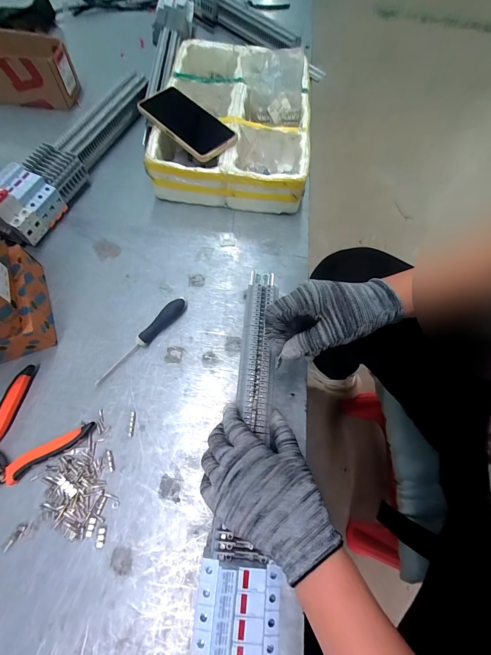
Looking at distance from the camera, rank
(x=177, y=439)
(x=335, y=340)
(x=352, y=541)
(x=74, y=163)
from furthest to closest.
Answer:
1. (x=352, y=541)
2. (x=74, y=163)
3. (x=177, y=439)
4. (x=335, y=340)

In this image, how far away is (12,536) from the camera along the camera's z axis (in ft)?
0.99

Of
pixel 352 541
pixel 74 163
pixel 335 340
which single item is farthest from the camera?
pixel 352 541

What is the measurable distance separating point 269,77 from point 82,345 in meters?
0.52

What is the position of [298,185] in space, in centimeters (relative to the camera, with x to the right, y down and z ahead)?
(8.2, -21.9, 43.3)

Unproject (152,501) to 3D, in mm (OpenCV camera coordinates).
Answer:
(-108, 201, 325)

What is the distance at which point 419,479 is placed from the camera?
0.43 meters

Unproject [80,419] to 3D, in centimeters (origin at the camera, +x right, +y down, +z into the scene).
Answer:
(-20.7, 11.6, 35.3)

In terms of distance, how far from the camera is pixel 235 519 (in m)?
0.26

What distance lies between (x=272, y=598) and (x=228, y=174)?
51.2 centimetres

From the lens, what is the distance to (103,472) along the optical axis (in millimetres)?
332

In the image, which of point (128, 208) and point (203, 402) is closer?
point (203, 402)

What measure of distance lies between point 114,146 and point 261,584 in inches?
26.75

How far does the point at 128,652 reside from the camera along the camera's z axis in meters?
0.28

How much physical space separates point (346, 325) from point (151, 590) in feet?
1.12

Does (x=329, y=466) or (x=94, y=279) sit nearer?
(x=94, y=279)

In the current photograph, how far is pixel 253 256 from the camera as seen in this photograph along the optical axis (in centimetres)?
45.9

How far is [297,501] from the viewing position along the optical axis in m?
0.25

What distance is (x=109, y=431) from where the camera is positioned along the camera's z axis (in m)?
0.35

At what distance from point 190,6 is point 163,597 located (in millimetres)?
1083

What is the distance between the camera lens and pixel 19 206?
0.41 m

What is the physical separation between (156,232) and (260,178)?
0.614 ft

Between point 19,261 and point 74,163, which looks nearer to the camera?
point 19,261
